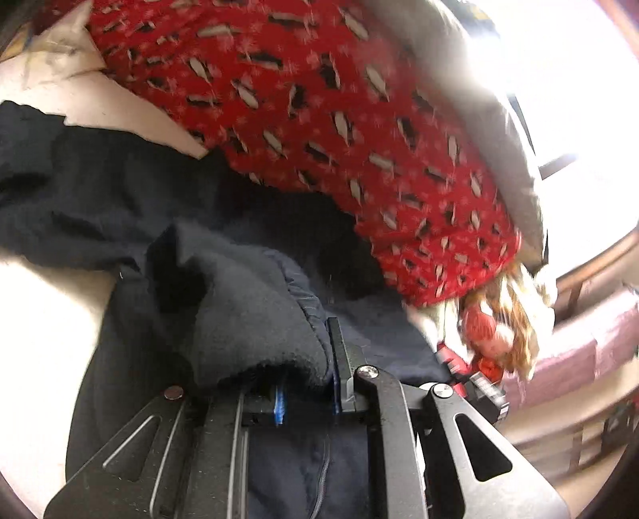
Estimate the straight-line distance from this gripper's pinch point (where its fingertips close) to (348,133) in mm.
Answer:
280

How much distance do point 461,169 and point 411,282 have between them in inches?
11.82

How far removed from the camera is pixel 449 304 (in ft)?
2.42

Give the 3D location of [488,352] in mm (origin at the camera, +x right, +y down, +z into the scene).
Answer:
(675, 341, 692)

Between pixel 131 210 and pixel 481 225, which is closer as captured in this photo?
pixel 131 210

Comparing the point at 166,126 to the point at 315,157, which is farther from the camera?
the point at 315,157

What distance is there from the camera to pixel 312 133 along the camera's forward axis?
30.7 cm

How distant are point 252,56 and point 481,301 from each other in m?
1.00

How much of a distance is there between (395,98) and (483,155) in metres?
0.17

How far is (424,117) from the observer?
0.881ft

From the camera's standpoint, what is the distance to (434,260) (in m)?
0.49

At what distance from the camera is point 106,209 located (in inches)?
5.49

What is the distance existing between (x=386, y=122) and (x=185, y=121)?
0.28 m

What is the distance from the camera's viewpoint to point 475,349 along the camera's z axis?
28.63 inches

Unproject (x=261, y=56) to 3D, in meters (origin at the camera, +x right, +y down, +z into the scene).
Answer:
(-0.057, -0.253, 0.221)

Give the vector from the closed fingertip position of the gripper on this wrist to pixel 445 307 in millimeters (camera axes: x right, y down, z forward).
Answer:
(458, 118, 590)

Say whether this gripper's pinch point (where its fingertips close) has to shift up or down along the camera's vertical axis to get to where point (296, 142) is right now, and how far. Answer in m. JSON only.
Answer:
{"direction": "up", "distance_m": 0.202}

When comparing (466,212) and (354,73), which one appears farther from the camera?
(466,212)

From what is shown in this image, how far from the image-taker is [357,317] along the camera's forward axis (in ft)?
1.00

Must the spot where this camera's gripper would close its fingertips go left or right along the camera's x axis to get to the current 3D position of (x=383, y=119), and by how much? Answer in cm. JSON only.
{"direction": "right", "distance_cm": 10.2}

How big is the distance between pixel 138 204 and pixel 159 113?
19.7 centimetres

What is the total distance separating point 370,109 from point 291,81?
0.11 m

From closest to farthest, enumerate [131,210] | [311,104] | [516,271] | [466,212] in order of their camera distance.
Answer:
[131,210] → [311,104] → [466,212] → [516,271]

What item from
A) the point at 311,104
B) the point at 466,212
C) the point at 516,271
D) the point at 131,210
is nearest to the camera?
the point at 131,210

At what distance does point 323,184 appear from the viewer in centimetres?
36.8

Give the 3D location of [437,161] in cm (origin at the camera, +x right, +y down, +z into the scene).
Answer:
(19.9, -15.4, 31.9)

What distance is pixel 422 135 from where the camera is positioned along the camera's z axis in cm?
29.3
